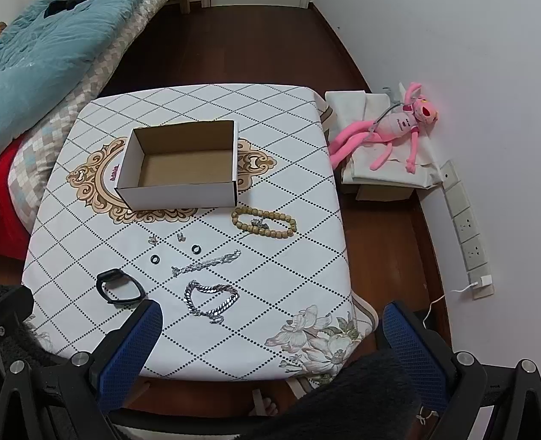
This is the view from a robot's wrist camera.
In this photo, does the open box at (178, 192) lie less than 30 cm from the point the shot was taken from?
=> No
Which of the spot at pixel (213, 116) and the table at (308, 201) is the camera farther from?
=> Farther: the spot at pixel (213, 116)
Find how much deeper the spot at pixel (302, 40) is than the spot at pixel (433, 278) in this image. Roughly is fine.
=> Estimated 69 cm.
